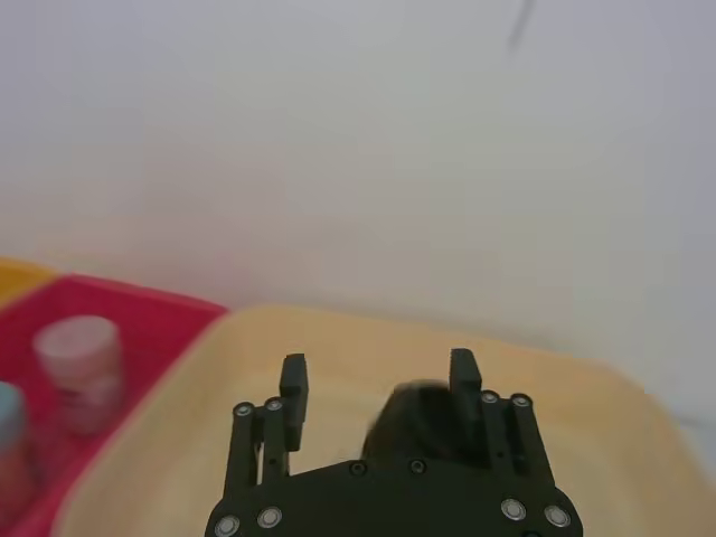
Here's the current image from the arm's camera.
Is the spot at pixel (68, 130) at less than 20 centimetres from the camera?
No
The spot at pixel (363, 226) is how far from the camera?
42.8 centimetres
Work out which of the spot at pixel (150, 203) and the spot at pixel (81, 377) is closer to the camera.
The spot at pixel (81, 377)
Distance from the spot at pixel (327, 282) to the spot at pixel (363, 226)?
7.4 centimetres
